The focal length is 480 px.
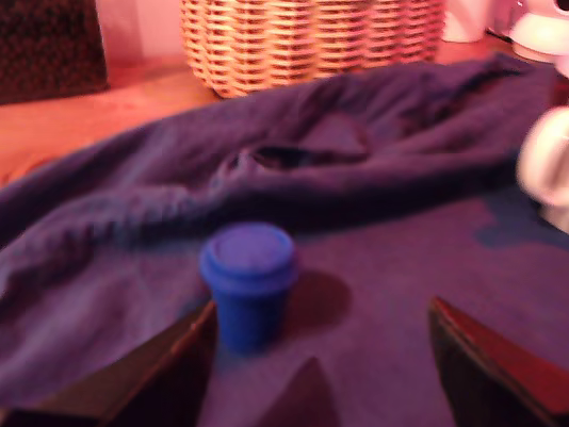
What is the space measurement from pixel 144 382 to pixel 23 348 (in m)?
0.109

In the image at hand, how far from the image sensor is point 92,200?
0.709ft

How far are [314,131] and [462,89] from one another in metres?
0.138

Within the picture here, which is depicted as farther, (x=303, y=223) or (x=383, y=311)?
(x=303, y=223)

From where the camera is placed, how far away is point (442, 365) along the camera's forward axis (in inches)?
4.48

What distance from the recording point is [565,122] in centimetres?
21.7

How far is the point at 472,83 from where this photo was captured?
37.7 centimetres

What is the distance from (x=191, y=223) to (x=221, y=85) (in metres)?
0.195

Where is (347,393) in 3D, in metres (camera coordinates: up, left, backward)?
(-0.062, -0.022, -0.166)

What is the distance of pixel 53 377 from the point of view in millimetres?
166

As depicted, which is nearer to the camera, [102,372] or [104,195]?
[102,372]

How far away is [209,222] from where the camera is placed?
0.220 meters

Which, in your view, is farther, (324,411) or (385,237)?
(385,237)

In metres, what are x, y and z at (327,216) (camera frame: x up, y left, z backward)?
(-0.002, -0.022, -0.241)

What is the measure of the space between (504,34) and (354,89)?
373 mm

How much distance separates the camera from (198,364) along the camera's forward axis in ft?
0.370

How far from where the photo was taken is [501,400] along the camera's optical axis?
86 mm
